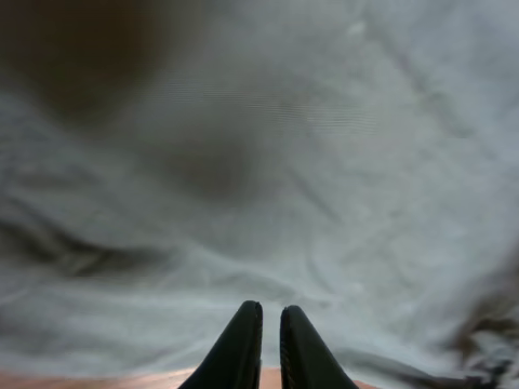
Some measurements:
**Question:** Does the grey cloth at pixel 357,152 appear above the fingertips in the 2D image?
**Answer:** yes

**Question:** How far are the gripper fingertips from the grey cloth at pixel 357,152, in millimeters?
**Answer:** 101

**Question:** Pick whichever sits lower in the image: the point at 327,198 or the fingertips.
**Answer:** the fingertips

